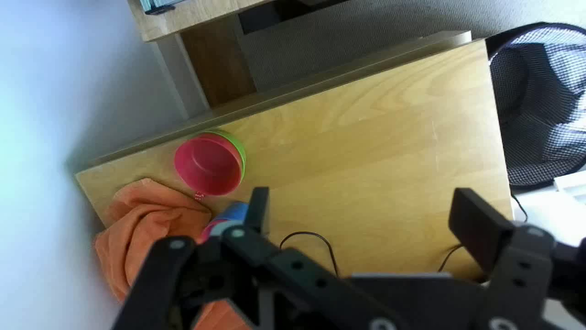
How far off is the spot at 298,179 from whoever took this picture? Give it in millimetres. 623 mm
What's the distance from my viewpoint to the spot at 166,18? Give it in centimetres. 58.7 cm
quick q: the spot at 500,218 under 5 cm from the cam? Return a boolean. false
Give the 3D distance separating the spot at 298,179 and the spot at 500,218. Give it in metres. 0.501 m
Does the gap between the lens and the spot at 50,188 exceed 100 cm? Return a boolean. false
